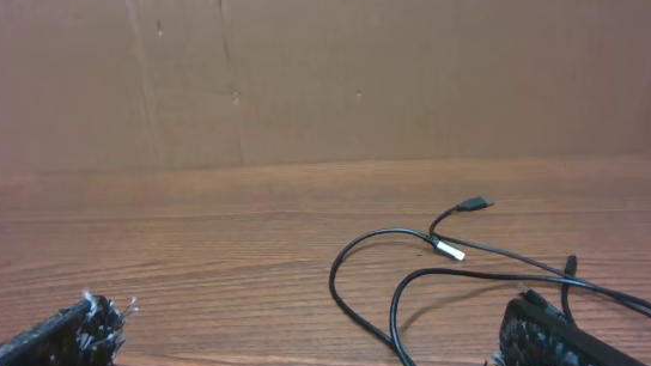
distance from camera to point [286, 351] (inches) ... 12.3
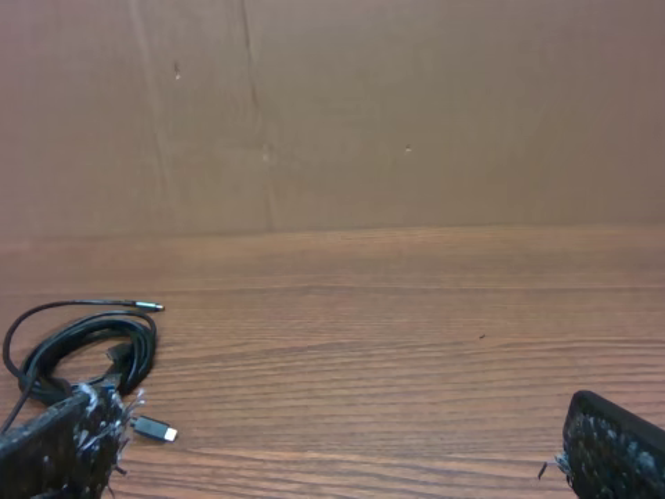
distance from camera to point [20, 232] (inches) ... 28.3
